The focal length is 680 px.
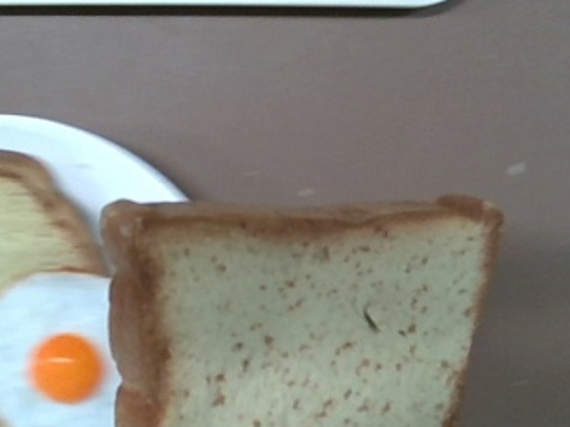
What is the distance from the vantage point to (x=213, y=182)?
329 mm

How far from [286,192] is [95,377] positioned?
0.417 feet

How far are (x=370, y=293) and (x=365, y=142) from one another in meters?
0.18

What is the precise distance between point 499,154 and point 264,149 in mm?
111

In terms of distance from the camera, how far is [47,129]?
28.8 centimetres

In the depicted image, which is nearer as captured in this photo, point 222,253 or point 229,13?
point 222,253

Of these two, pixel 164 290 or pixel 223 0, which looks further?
pixel 223 0

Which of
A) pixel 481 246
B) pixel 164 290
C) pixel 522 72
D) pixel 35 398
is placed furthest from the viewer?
pixel 522 72

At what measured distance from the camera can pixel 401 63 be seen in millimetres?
327

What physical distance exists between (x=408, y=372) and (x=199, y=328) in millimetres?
54

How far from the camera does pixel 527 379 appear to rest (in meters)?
0.35

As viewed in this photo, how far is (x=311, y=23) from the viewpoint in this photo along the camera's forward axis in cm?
32.3

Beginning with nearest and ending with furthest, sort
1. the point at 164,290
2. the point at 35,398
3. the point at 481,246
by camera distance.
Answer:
the point at 164,290 < the point at 481,246 < the point at 35,398

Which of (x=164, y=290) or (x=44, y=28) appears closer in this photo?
(x=164, y=290)

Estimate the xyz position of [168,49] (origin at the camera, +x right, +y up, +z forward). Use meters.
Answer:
(-0.056, 0.078, 0.321)

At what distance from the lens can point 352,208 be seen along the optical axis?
6.59 inches

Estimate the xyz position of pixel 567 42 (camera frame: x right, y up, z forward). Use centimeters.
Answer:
(12.9, 7.8, 32.9)

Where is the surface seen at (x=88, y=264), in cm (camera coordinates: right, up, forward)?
(-8.9, -2.3, 29.8)

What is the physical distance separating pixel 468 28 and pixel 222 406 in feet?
0.79

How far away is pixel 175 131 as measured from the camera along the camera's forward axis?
32.6cm

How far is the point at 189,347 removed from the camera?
0.14m

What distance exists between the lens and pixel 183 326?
142 mm
